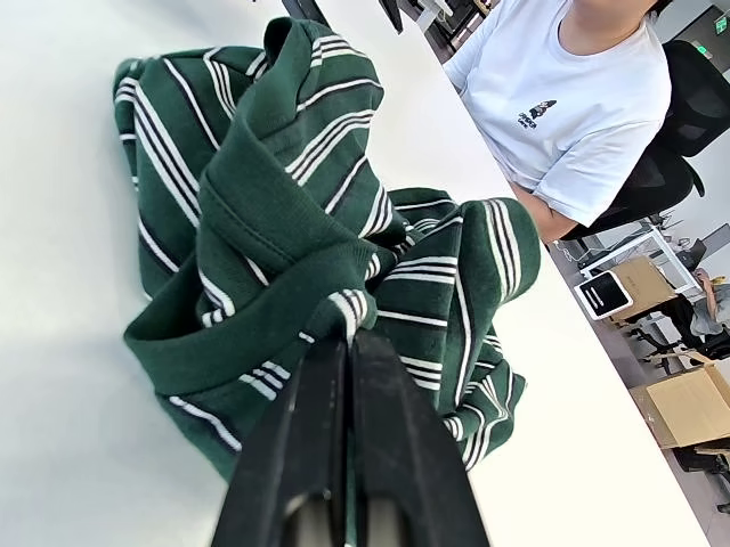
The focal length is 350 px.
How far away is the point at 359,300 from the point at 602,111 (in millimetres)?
803

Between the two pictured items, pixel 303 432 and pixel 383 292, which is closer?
pixel 303 432

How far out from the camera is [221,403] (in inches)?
4.16

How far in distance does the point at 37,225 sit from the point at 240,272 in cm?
8.4

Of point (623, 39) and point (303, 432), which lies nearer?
point (303, 432)

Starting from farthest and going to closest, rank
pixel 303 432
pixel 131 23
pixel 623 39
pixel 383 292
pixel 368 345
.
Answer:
pixel 623 39 → pixel 131 23 → pixel 383 292 → pixel 368 345 → pixel 303 432

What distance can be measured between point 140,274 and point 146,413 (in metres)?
0.052

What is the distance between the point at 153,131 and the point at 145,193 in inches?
0.96

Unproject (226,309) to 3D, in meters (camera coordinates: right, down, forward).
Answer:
(-0.041, 0.003, 0.106)

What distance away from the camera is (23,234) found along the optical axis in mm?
121

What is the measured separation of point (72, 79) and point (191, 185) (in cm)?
9.5

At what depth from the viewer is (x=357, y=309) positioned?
0.098 meters

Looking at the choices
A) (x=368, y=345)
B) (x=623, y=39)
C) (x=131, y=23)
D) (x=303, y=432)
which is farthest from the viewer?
(x=623, y=39)

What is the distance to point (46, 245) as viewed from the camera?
0.404 feet

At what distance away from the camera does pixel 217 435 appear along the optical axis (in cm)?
10.5

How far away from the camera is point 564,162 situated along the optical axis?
2.321 ft

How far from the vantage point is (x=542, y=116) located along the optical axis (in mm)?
705

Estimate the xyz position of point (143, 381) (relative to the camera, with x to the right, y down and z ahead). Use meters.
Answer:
(-0.077, 0.029, 0.123)

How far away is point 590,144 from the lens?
0.674 meters

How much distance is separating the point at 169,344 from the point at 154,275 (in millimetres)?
41

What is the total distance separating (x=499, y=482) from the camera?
0.683 feet

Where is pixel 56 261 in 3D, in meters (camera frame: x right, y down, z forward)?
(-0.108, -0.014, 0.123)

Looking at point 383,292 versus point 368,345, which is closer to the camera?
point 368,345
